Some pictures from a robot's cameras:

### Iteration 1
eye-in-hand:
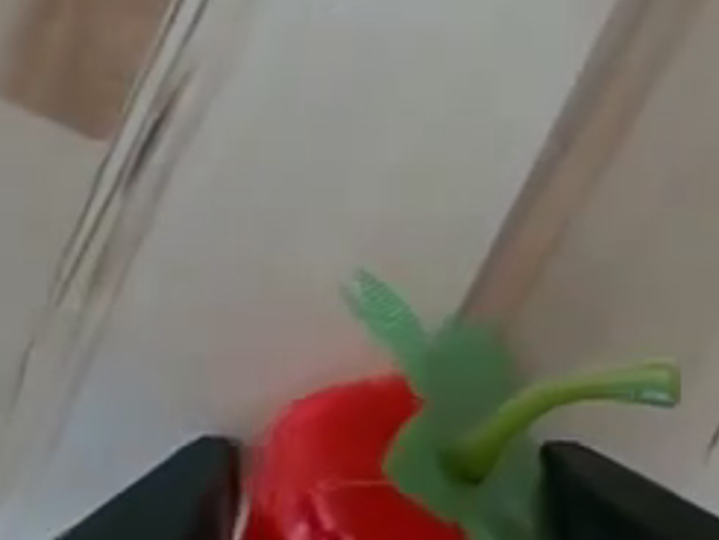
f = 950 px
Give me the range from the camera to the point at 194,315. About 9.2 cm.

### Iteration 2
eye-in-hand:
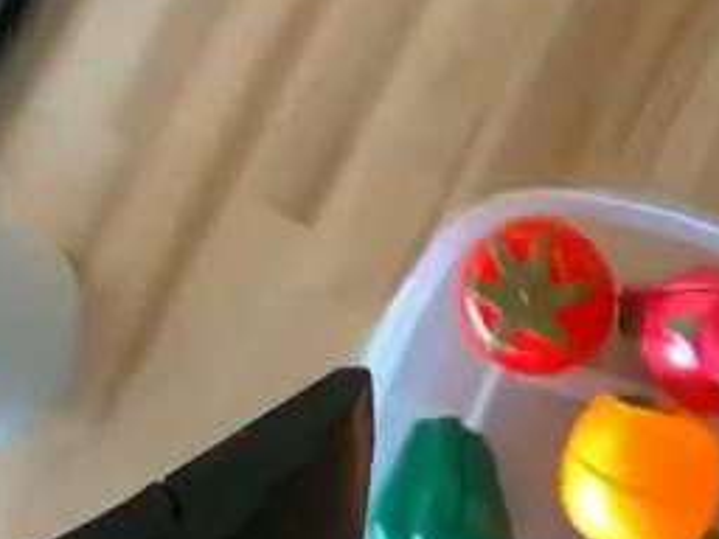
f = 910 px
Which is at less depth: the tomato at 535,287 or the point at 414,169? The tomato at 535,287.
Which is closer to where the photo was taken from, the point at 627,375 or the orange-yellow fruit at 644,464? The orange-yellow fruit at 644,464.
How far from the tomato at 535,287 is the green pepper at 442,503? About 7.5 cm.
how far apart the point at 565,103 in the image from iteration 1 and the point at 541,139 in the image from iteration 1 About 0.4 cm.
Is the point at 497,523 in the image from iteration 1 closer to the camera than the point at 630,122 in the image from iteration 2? Yes.
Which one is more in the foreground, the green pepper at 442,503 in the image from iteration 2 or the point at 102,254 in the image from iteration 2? The green pepper at 442,503 in the image from iteration 2.
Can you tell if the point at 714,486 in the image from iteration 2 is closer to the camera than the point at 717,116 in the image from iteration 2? Yes.
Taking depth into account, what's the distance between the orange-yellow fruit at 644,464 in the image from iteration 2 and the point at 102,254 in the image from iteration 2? About 24.1 cm.
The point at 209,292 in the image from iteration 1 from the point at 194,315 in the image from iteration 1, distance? About 0.3 cm.
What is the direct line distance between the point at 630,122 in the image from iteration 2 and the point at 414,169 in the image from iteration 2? About 8.6 cm.
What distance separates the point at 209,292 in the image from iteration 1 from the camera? About 9.1 cm.
